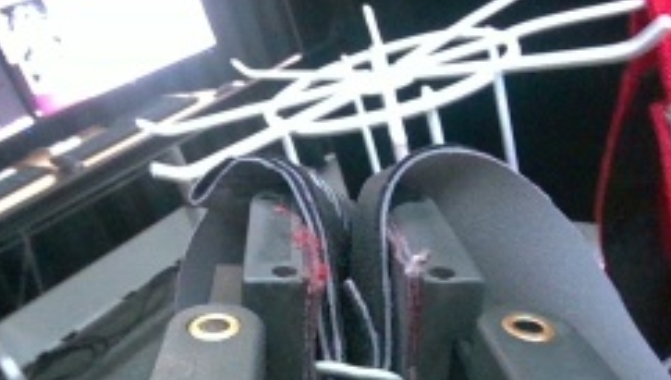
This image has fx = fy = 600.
- point <228, 12> depth (from camera): 2.57 meters.
- farther from viewpoint point <442, 6> vs point <469, 281>: Point <442, 6>.
- point <131, 342> distance from viewpoint: 2.06 meters.
- Distance (point <159, 312>, point <29, 176>): 0.89 meters.
